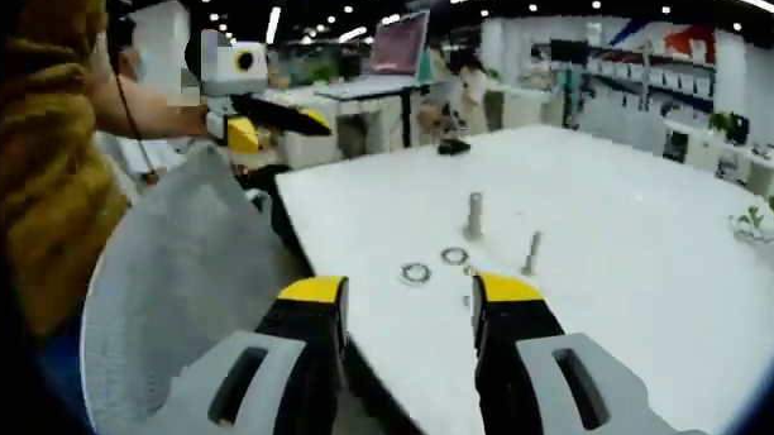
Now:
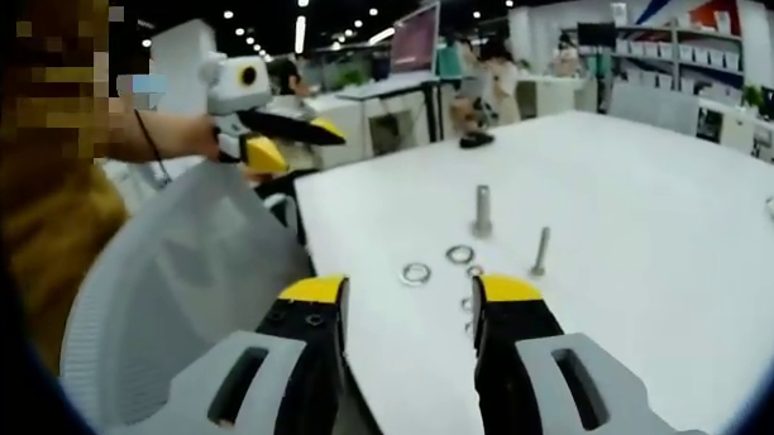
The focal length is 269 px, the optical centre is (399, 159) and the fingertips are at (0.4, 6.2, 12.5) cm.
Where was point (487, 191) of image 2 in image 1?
[479, 198]
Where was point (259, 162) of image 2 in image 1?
[237, 146]
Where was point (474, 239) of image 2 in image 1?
[466, 242]
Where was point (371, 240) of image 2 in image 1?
[361, 240]
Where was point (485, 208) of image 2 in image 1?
[477, 213]
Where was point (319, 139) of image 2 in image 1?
[309, 130]
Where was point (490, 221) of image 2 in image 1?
[480, 226]
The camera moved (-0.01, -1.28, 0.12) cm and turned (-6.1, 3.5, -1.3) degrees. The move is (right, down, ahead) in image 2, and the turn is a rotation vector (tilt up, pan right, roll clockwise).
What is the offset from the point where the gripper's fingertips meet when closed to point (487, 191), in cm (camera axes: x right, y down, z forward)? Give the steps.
In image 1: (479, 198)
Lens distortion: too large to triangulate
Depth: about 31.6 cm
Right of the camera: about 10.8 cm
Down from the camera: about 3.9 cm
From the fingertips = (right, down, depth) - fingertips = (10.8, 3.9, 31.6) - (0.4, 6.2, 12.5) = (10.4, -2.3, 19.1) cm
Between the fingers? no
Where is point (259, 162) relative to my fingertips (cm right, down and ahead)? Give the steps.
In image 1: (237, 146)
Lens distortion: too large to triangulate
Depth: about 21.9 cm
Right of the camera: about -12.6 cm
Down from the camera: about 0.3 cm
From the fingertips = (right, down, depth) - fingertips = (-12.6, 0.3, 21.9) - (0.4, 6.2, 12.5) = (-13.0, -5.9, 9.4) cm
Between the fingers? no
